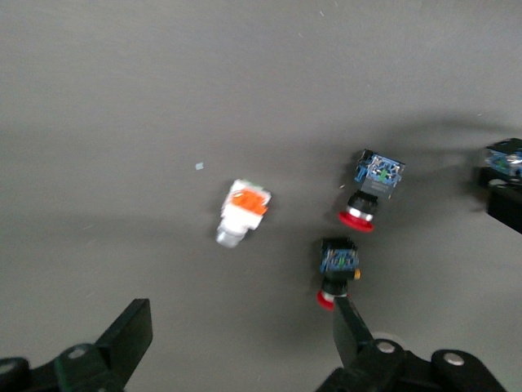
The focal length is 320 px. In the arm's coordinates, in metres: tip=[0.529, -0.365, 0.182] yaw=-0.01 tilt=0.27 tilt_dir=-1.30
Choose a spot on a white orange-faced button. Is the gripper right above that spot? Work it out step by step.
White orange-faced button: at (243, 211)
Going straight down, the gripper lands at: (240, 211)
Error right in the picture ≈ 0.003 m
Error up in the picture ≈ 0.001 m
Picture right, in the arm's axes = (cos(yaw), sin(yaw)) = (cos(-0.01), sin(-0.01)) = (1.000, -0.010)
Picture up, in the arm's axes = (-sin(yaw), cos(yaw)) = (0.010, 1.000)
Move = error right × picture right + error up × picture up = 0.003 × (1.000, -0.010) + 0.001 × (0.010, 1.000) = (0.003, 0.001) m
Target = tip + move = (0.529, -0.365) + (0.003, 0.001) = (0.532, -0.364) m
Length of the move = √(0.003² + 0.001²) = 0.003 m
Lined up (within 0.02 m)? 0.003 < 0.02, so yes
